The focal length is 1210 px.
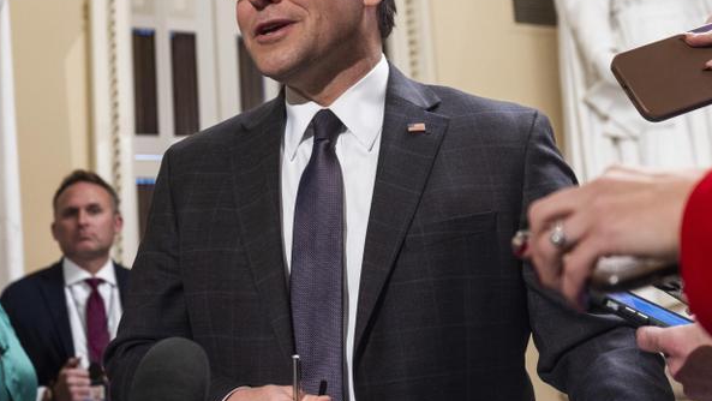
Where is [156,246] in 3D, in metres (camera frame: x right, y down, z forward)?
(-0.37, 0.09, 2.25)

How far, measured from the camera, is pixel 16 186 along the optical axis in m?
5.22

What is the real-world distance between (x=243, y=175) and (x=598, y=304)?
1.14 m

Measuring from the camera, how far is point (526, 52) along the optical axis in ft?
24.6

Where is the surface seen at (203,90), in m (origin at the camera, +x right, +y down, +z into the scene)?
(-0.91, -0.65, 7.16)

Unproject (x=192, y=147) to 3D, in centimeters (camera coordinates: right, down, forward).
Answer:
(-32, -10, 235)

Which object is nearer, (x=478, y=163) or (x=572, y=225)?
(x=572, y=225)

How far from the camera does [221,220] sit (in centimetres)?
217

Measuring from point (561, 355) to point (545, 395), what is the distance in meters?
5.09

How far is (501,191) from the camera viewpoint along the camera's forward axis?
2079 millimetres

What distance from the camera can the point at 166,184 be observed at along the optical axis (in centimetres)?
232

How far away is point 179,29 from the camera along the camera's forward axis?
7196mm

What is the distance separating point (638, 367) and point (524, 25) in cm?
586

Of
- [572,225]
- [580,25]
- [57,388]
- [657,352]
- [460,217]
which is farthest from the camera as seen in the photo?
[580,25]

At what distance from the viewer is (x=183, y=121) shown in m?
7.07

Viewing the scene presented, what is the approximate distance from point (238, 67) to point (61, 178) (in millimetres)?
1605

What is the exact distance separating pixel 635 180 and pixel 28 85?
5387mm

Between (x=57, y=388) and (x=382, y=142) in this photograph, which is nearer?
(x=382, y=142)

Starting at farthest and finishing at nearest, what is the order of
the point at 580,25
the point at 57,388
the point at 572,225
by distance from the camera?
the point at 580,25, the point at 57,388, the point at 572,225

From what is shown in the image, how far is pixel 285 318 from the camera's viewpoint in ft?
6.59

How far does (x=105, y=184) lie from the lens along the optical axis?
4852 mm

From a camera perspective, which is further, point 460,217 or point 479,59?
point 479,59

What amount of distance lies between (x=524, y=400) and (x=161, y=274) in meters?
0.68
